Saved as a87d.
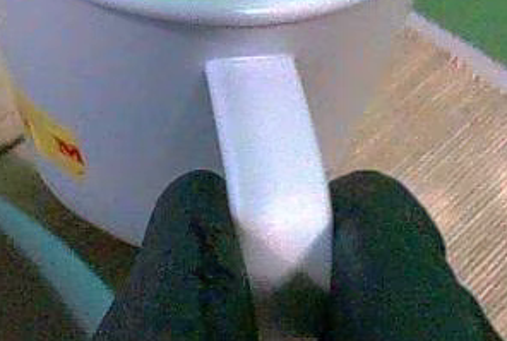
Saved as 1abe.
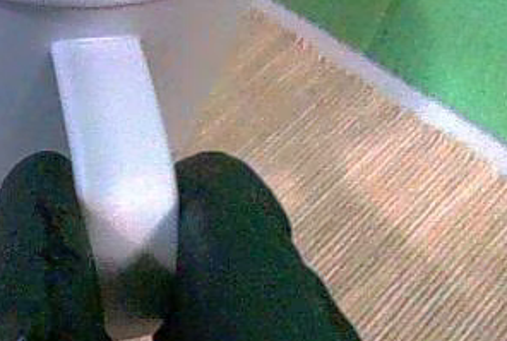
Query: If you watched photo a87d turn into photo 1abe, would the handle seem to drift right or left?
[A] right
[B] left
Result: B
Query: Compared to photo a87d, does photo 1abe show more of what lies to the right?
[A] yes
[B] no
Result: A
